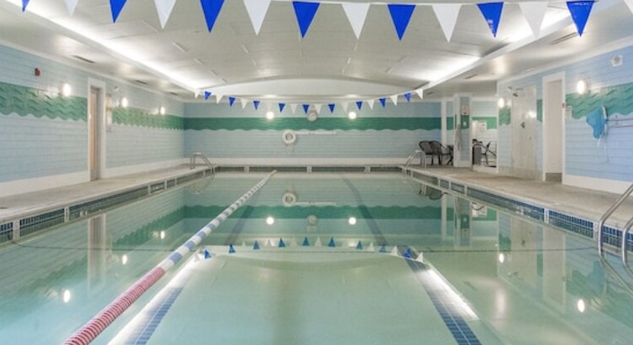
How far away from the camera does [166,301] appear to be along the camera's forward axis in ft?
13.5

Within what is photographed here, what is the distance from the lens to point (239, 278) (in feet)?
15.9

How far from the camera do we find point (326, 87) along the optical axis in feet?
59.8

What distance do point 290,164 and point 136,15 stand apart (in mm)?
13498

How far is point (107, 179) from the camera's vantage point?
13.6 metres

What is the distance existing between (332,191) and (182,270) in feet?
26.3

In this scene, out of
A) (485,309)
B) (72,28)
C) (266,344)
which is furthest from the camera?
(72,28)

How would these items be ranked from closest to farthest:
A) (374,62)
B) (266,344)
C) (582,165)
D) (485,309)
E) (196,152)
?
1. (266,344)
2. (485,309)
3. (582,165)
4. (374,62)
5. (196,152)

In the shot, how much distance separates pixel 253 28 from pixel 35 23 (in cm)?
310

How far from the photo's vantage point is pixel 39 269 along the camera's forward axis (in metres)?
5.04

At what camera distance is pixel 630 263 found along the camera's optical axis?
5513 mm

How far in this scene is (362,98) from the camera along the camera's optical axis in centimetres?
1964

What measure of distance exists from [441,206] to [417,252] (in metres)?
4.13

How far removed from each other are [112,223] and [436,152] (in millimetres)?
13552

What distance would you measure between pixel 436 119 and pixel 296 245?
52.6 ft

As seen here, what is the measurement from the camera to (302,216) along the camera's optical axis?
8.89 metres

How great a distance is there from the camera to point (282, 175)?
1877 centimetres

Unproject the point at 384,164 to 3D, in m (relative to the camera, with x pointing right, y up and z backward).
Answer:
(2.25, 0.29, -21.58)

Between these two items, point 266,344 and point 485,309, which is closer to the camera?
point 266,344

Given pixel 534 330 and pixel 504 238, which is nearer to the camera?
pixel 534 330

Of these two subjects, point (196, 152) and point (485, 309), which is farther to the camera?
point (196, 152)

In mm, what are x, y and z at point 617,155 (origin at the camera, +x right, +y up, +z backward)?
(4554, 258, -9873)

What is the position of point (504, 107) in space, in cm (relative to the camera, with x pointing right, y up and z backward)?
(436, 153, -1507)
